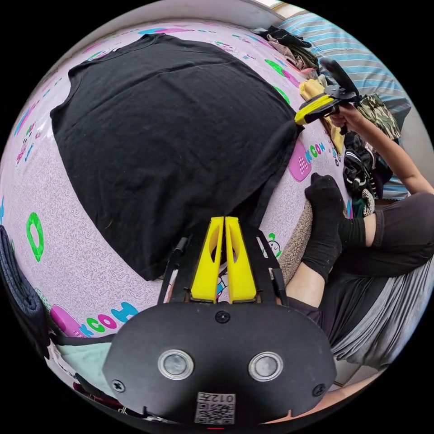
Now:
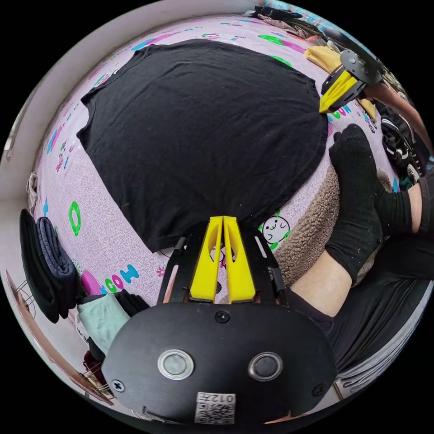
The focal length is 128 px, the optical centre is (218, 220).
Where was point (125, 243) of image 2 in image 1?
[117, 278]
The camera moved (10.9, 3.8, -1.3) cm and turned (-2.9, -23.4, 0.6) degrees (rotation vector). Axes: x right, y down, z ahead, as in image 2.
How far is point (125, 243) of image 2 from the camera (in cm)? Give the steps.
Match in image 1: (117, 278)
Lens distortion: too large to triangulate
Depth by eye ≈ 22.3 cm
